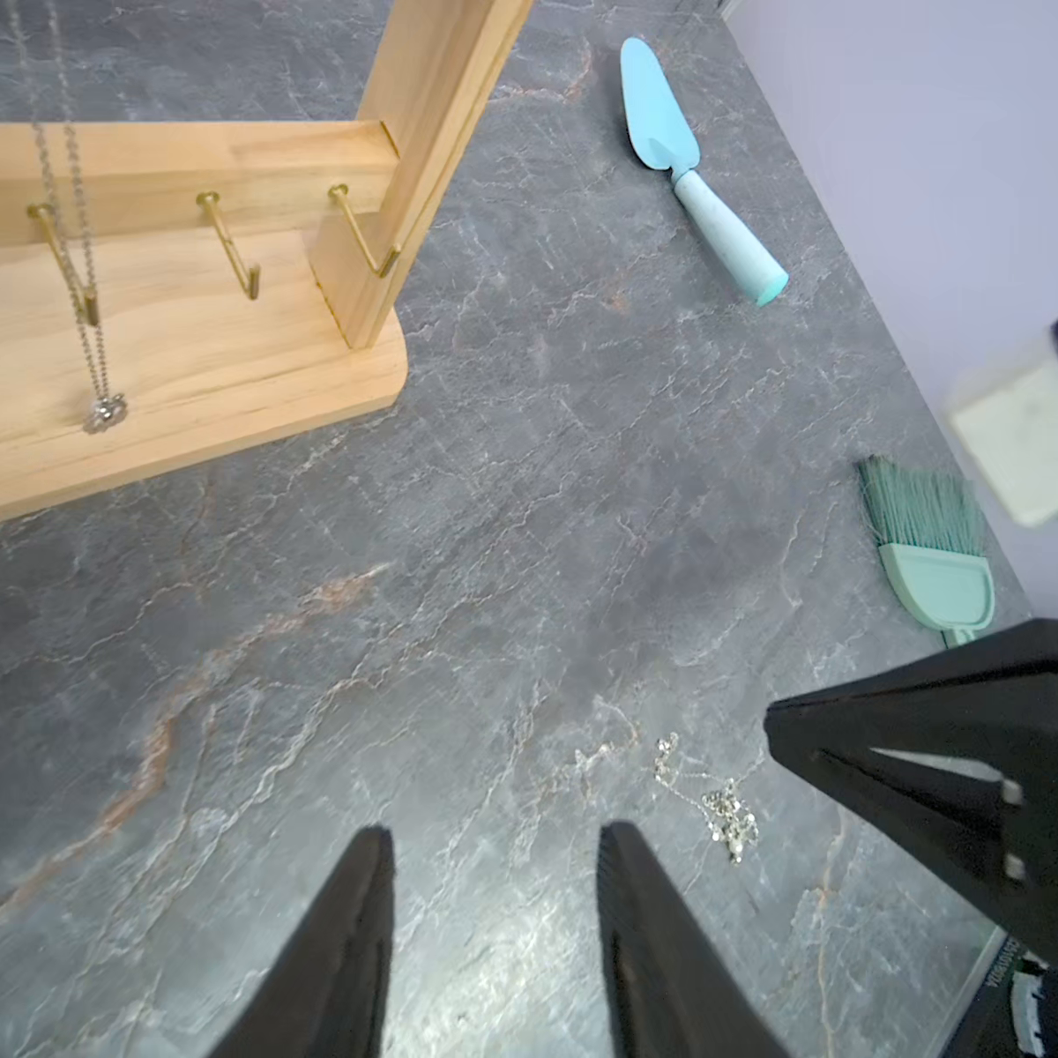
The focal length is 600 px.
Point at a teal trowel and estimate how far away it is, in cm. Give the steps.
Pixel: (663, 141)
Opposite edges: (620, 62), (765, 304)
Apparent span = sqrt((765 - 620)^2 + (304 - 62)^2) = 282 px
Physical span: about 18.9 cm
Depth = focal length * physical span / apparent span = 600 * 18.9 / 282 = 40.2 cm
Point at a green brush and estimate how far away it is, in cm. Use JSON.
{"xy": [921, 504], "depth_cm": 43.6}
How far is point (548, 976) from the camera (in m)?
0.222
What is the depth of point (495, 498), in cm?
27.9
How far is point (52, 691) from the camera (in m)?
0.183
